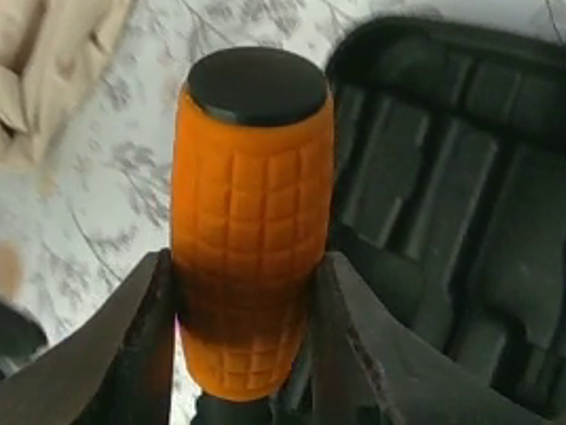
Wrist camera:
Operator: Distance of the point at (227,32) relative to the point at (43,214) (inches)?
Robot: 6.7
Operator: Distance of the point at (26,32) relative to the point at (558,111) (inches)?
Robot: 11.6
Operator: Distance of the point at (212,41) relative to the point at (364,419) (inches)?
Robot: 13.0
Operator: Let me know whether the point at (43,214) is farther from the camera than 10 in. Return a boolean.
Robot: True
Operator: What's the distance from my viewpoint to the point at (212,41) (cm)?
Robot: 39.1
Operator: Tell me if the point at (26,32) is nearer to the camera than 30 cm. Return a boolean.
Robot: False
